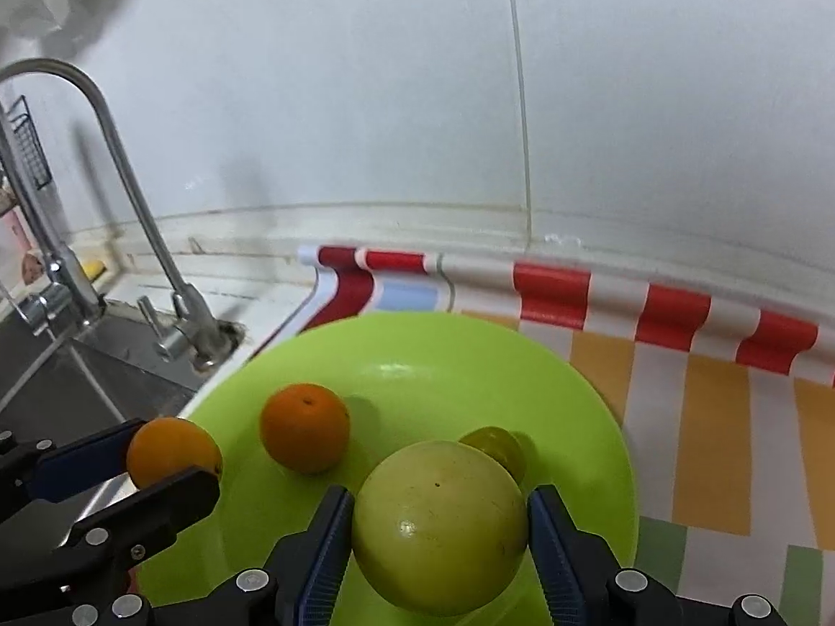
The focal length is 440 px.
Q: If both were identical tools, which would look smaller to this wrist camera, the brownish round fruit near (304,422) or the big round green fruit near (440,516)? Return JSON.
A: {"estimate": "the brownish round fruit"}
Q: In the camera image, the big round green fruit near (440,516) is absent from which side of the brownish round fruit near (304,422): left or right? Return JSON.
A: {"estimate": "left"}
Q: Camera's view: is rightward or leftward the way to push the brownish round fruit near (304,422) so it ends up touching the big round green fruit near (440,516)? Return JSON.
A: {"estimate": "rightward"}
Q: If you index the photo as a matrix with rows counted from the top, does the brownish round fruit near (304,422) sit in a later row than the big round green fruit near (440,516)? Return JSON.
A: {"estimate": "no"}
